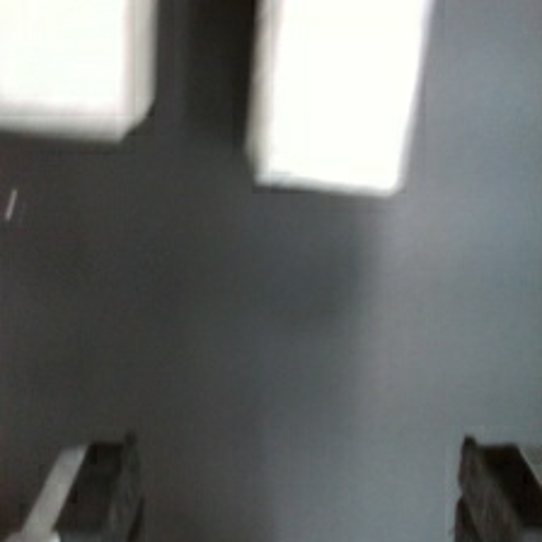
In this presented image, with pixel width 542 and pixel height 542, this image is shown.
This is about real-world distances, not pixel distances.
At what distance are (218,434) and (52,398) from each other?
5.0cm

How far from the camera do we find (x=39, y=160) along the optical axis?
10.4 cm

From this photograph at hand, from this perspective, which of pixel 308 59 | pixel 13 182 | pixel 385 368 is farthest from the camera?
pixel 385 368

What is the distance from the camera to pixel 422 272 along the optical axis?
127mm

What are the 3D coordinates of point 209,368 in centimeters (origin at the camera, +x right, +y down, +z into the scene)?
(-2.1, 1.8, 12.1)

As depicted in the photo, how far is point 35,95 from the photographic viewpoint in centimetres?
7.3

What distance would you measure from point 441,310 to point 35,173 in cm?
12.7

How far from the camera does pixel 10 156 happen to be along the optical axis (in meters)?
0.102

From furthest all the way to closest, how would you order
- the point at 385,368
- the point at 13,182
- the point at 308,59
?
1. the point at 385,368
2. the point at 13,182
3. the point at 308,59

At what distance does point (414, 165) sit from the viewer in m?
0.121

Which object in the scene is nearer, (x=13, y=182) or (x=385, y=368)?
(x=13, y=182)

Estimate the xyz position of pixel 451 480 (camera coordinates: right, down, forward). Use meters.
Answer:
(0.065, 0.044, 0.142)

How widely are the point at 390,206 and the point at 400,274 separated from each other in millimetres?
14

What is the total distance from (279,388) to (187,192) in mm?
46

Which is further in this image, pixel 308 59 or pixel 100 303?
pixel 100 303

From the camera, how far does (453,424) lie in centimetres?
13.8

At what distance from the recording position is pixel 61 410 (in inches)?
4.48

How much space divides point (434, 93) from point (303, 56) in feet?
0.193

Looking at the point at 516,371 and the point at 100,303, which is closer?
the point at 100,303

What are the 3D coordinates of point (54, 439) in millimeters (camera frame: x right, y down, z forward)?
(-66, 29, 114)

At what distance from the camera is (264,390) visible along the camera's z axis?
12.5cm

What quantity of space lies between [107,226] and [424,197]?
9.7 cm

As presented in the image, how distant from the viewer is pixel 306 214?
11.8cm
